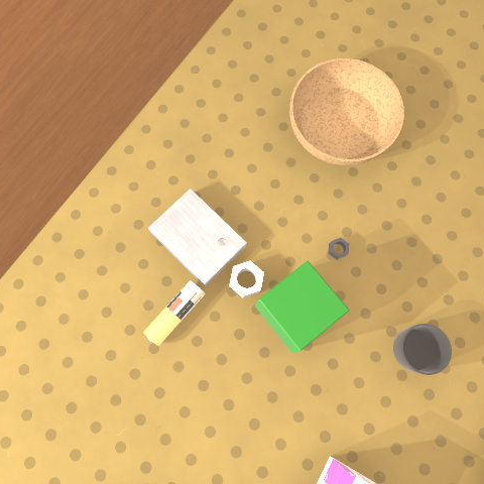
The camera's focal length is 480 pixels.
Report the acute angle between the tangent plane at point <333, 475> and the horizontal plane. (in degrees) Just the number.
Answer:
90
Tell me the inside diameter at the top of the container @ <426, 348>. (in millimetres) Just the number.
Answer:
44
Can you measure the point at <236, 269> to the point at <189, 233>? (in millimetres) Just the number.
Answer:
62
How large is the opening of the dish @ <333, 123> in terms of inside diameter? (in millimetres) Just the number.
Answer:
116
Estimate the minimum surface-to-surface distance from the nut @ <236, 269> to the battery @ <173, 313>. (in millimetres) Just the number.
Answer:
26
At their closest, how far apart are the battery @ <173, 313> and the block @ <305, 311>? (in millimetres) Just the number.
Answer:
52
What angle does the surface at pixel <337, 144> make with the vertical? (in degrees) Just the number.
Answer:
90
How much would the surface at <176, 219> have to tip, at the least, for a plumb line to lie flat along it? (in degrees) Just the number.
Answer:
90
